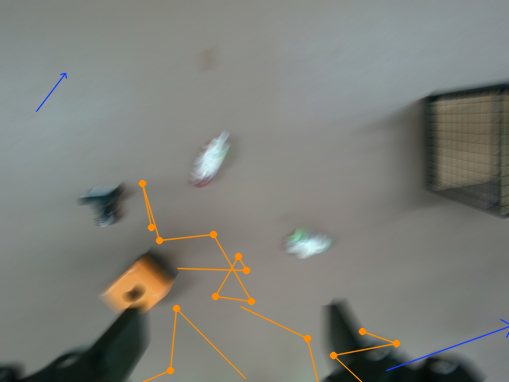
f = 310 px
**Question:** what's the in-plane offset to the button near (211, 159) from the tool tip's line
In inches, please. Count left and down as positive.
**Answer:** (2.4, -3.5)

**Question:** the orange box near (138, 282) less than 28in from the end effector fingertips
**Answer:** Yes.

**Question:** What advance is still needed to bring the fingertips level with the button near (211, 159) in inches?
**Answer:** 13.0

